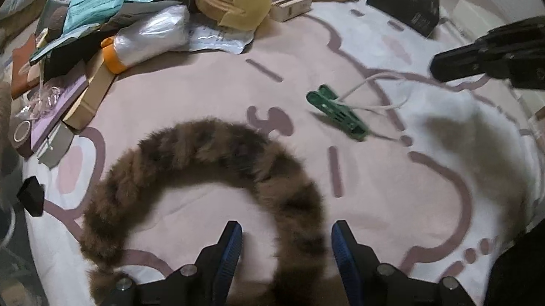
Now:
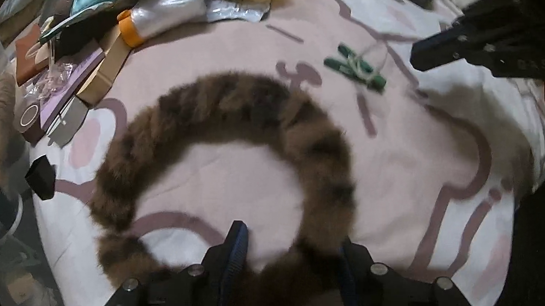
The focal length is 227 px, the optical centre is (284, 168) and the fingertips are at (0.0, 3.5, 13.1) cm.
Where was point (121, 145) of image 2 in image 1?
[107, 189]
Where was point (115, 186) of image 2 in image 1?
[103, 227]
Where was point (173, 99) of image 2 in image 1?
[154, 144]
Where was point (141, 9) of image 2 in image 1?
[123, 37]
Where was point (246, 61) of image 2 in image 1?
[222, 100]
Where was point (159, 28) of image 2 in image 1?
[140, 57]
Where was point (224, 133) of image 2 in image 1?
[204, 177]
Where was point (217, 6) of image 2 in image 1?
[201, 33]
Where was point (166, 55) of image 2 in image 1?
[146, 87]
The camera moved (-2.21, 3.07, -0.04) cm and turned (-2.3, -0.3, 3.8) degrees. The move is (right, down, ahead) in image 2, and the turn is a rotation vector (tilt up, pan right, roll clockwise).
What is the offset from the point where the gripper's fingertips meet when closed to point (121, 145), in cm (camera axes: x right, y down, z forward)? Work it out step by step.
In image 1: (107, 189)
Lens distortion: too large to triangulate
Depth by eye ~ 11.7 cm
Right of the camera ~ -10.4 cm
Down from the camera ~ -1.5 cm
From the fingertips = (right, down, depth) - fingertips = (-10.4, -1.5, 11.7) - (0.0, 3.5, 13.1) = (-10.4, -5.0, -1.4) cm
Would closing now pinch that exact spot? no
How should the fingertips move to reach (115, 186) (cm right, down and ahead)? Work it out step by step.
In image 1: (103, 227)
Lens distortion: too large to triangulate
Depth by eye ~ 11.6 cm
Right of the camera ~ -10.9 cm
Down from the camera ~ 1.1 cm
From the fingertips = (right, down, depth) - fingertips = (-10.9, 1.1, 11.6) - (0.0, 3.5, 13.1) = (-10.9, -2.4, -1.5) cm
Would closing now pinch that exact spot? no
